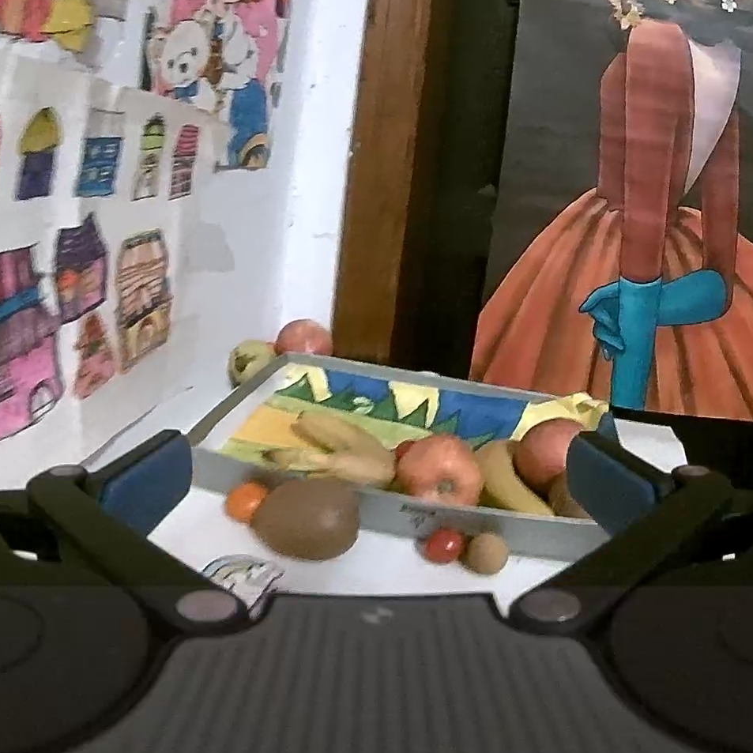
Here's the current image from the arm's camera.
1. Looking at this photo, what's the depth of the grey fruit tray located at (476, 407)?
60.1 cm, roughly.
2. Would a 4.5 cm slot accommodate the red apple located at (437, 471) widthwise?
no
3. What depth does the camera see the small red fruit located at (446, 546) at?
35.9 cm.
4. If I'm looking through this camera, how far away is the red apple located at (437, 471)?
Around 38.2 cm.
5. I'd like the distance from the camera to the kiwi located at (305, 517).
Around 34.2 cm.
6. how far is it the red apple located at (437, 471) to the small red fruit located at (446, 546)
Roughly 5.2 cm in a straight line.
